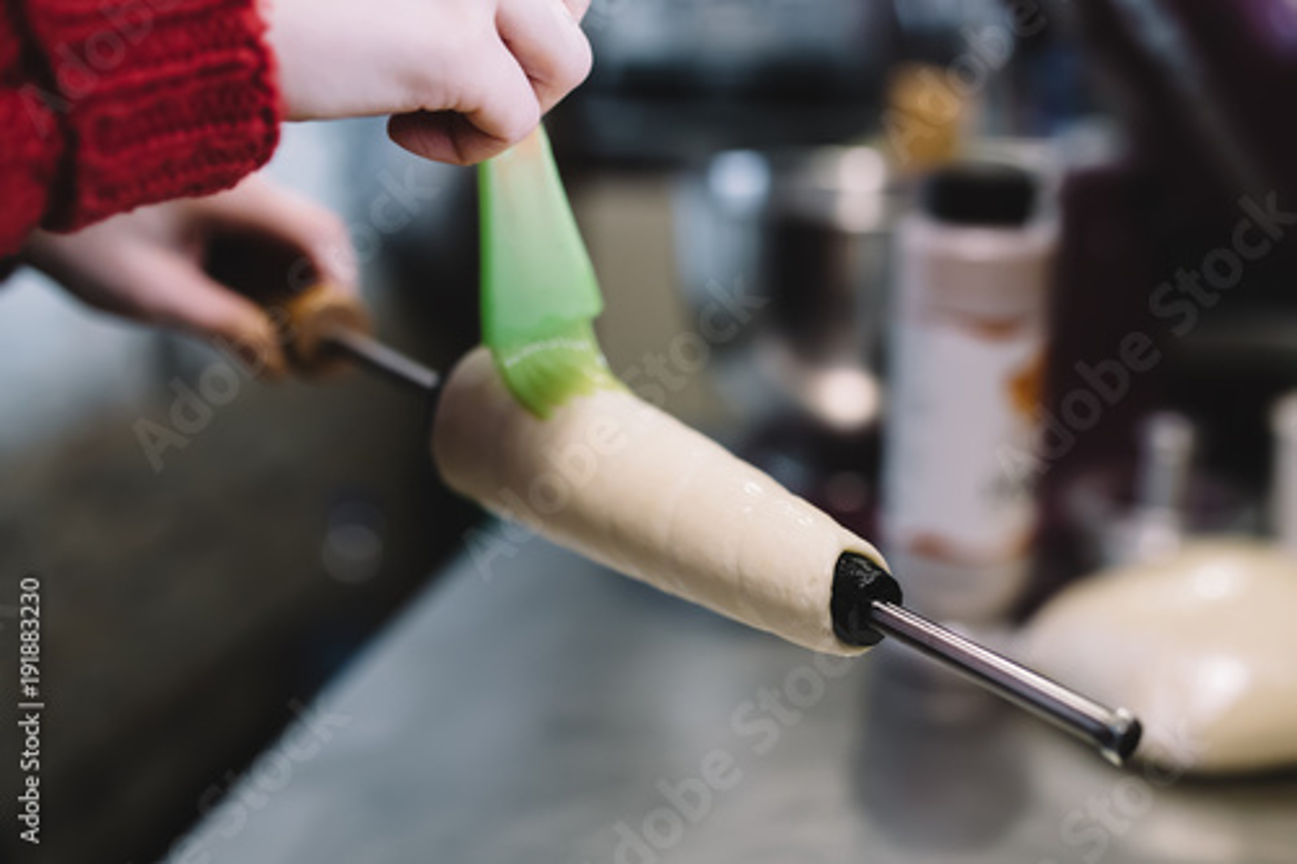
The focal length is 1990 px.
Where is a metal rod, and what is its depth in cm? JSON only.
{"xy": [1012, 683], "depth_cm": 66.2}
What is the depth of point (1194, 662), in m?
0.942
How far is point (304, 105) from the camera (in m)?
0.671
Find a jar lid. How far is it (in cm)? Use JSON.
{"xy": [979, 195], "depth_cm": 101.9}
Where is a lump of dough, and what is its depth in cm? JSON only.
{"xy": [647, 499], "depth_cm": 73.5}
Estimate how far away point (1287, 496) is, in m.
1.101
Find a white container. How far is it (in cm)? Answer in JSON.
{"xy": [966, 393], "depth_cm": 102.7}
